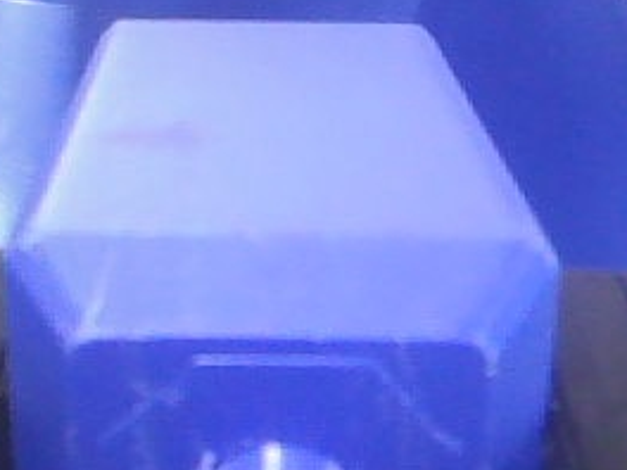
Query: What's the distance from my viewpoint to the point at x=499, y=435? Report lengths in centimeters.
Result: 9.3 cm
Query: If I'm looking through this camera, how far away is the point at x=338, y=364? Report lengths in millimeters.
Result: 87 mm
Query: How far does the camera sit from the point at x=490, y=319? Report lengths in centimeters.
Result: 8.8 cm
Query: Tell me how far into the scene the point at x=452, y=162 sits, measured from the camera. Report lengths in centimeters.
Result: 10.5 cm
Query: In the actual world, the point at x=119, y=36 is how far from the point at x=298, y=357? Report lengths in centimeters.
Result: 6.2 cm
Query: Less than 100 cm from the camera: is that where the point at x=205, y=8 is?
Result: yes
